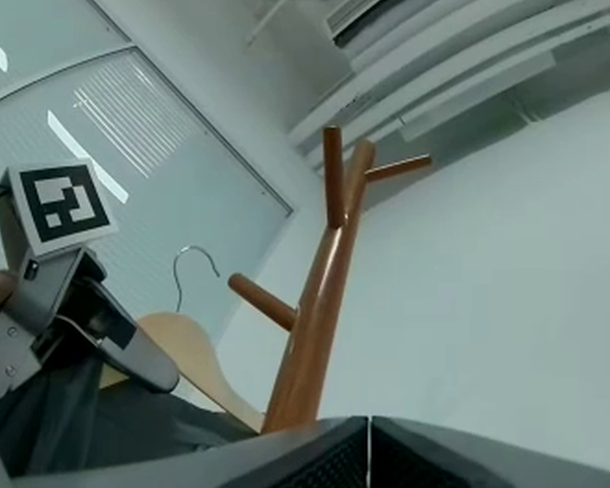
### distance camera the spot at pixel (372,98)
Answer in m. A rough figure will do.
Its depth is about 1.15 m.

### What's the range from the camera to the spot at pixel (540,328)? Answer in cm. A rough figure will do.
It's roughly 38 cm from the lens.

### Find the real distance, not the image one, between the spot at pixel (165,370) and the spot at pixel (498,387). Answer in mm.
498 mm

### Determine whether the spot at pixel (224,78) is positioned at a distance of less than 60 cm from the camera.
No.

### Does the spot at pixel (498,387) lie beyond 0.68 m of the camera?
No.

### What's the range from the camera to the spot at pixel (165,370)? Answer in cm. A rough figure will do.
The camera is 20 cm from the spot at pixel (165,370).

